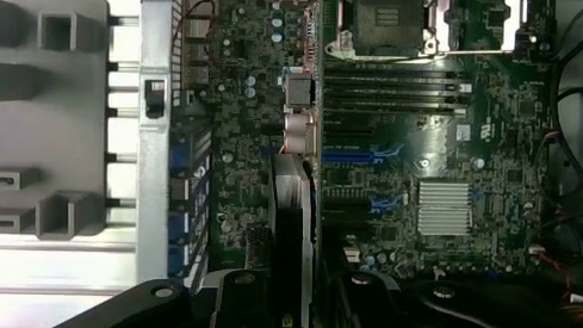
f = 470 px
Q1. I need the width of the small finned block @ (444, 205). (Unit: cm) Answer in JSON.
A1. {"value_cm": 4.3}

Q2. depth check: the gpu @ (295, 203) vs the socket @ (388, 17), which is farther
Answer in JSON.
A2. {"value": "socket"}

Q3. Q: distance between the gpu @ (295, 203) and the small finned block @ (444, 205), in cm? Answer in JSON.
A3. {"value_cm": 29.5}

